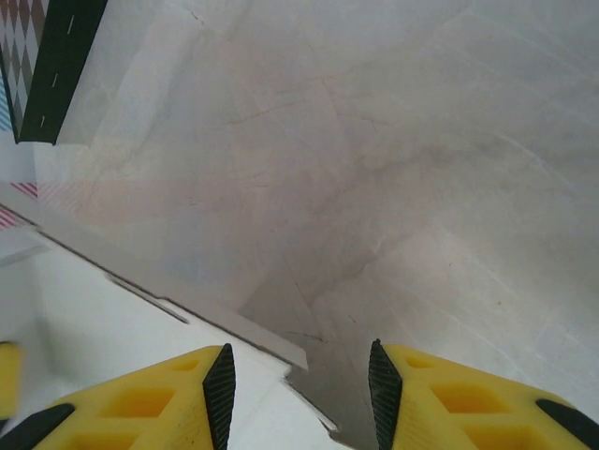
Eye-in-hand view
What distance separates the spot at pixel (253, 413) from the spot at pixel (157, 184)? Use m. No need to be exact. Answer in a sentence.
The 3D distance between the spot at pixel (253, 413) and the spot at pixel (157, 184) comes to 0.18 m.
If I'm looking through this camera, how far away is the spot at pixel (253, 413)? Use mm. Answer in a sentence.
Relative to the camera, the spot at pixel (253, 413) sits at a depth of 220 mm.
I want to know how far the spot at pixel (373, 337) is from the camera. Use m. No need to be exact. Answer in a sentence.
In this image, the depth of the spot at pixel (373, 337) is roughly 0.15 m.
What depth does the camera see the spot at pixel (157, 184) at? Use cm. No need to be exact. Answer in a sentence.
The spot at pixel (157, 184) is at a depth of 28 cm.
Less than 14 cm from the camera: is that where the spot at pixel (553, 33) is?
Yep
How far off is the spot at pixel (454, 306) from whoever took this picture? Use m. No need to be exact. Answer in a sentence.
The spot at pixel (454, 306) sits 0.13 m from the camera.
